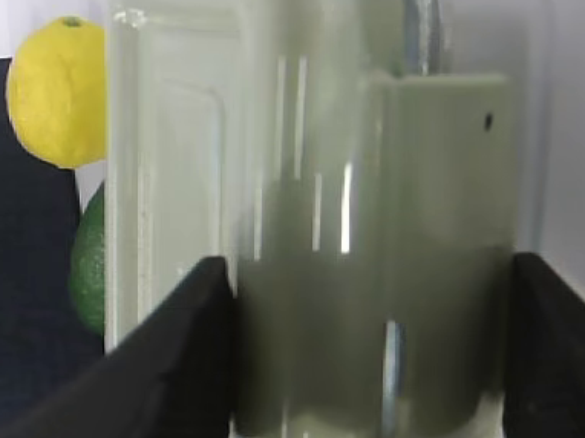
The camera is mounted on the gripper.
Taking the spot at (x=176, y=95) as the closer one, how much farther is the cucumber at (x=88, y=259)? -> Approx. 143 millimeters.
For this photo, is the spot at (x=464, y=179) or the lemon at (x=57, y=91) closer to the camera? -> The spot at (x=464, y=179).
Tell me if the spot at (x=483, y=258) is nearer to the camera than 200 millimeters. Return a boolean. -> True
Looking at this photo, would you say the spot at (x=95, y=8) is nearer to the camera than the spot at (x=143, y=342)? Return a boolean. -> False
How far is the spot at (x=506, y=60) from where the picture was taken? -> Approx. 141 millimeters.
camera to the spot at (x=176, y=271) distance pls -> Approx. 142 millimeters.
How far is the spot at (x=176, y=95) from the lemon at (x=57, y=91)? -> Approx. 199 millimeters.
